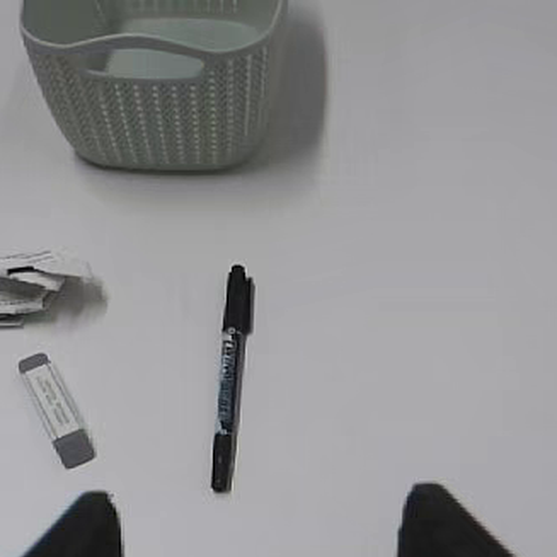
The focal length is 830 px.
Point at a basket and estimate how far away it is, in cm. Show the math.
Pixel: (154, 84)
Edges: (41, 85), (276, 85)
Span in pixels = 276 - 41 = 235 px
True span: about 13.2 cm
Depth = focal length * true span / span in pixels = 830 * 13.2 / 235 = 46.6 cm
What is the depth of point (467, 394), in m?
0.413
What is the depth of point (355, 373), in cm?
42.1
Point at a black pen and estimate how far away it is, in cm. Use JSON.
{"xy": [241, 288], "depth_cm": 44.6}
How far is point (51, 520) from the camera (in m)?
0.371
